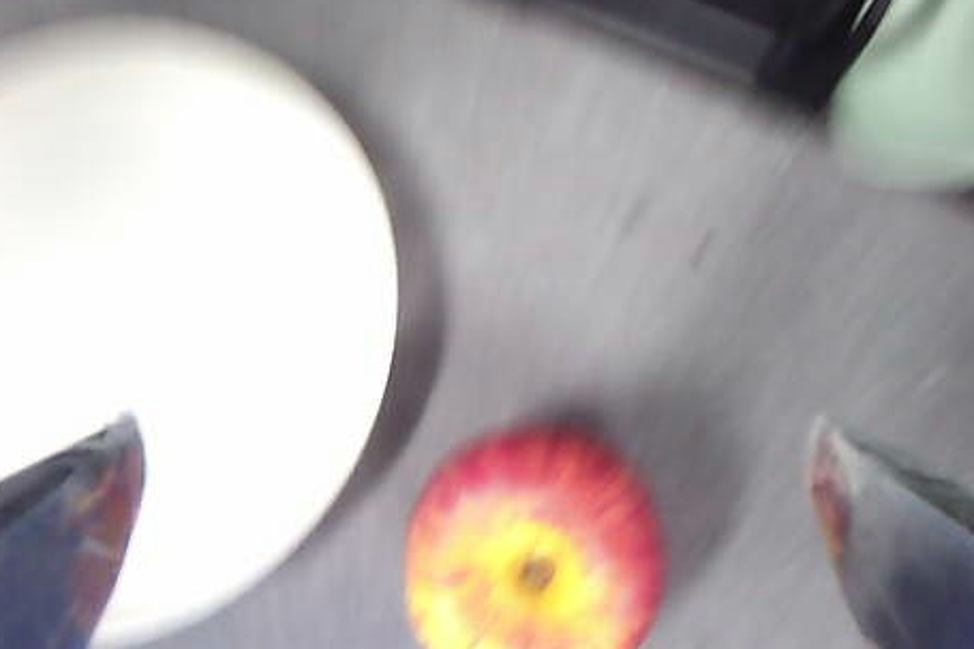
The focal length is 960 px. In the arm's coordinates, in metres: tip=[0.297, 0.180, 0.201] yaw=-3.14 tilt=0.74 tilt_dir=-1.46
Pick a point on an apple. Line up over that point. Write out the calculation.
Apple: pixel (536, 570)
Spot straight below the gripper: (523, 526)
Gap right in the image ≈ 0.003 m
Gap up in the image ≈ -0.010 m
Image right, in the arm's axes = (cos(yaw), sin(yaw)) = (cos(-3.14), sin(-3.14)) = (-1.000, -0.002)
Image up, in the arm's axes = (-sin(yaw), cos(yaw)) = (0.002, -1.000)
Move = gap right × image right + gap up × image up = 0.003 × (-1.000, -0.002) + (-0.010) × (0.002, -1.000) = (-0.003, 0.010) m
New position = tip + move = (0.297, 0.180) + (-0.003, 0.010) = (0.294, 0.190) m
Distance to move = √((-0.003)² + 0.010²) = 0.010 m
Lined up before the move (within 0.02 m)? 0.010 < 0.02, so yes
